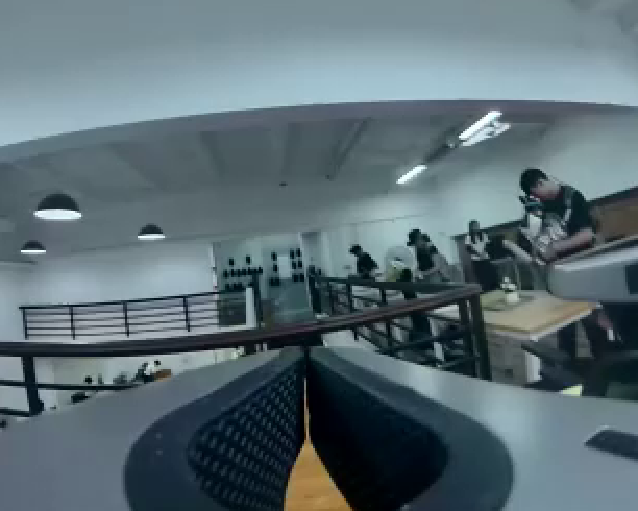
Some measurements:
Query: How far away from the viewer does the spot at x=255, y=122 sit? Roughly is fine.
Result: Its depth is about 1.7 m.
Query: Would you say the spot at x=555, y=69 or the spot at x=536, y=378 is farther from the camera?
Result: The spot at x=555, y=69 is the farther one.
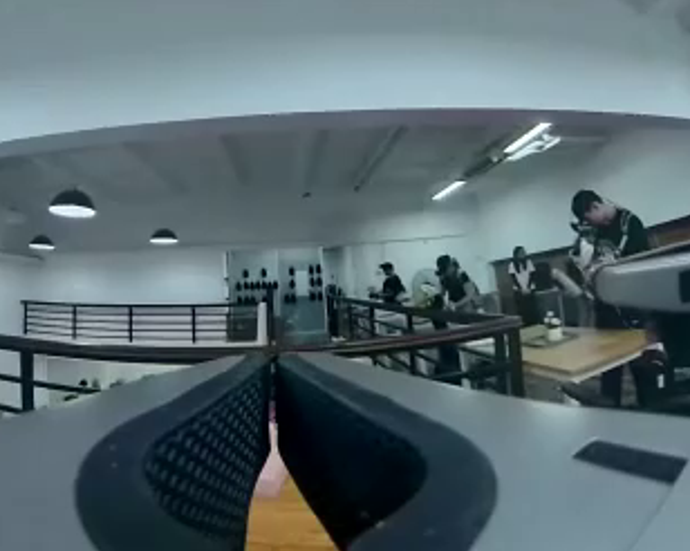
Query: How far away from the viewer does the spot at x=70, y=77 sit? Roughly is fine.
Result: Its depth is about 1.3 m.
Query: Would you say the spot at x=90, y=79 or the spot at x=561, y=104 is farther from the camera?
Result: The spot at x=561, y=104 is the farther one.
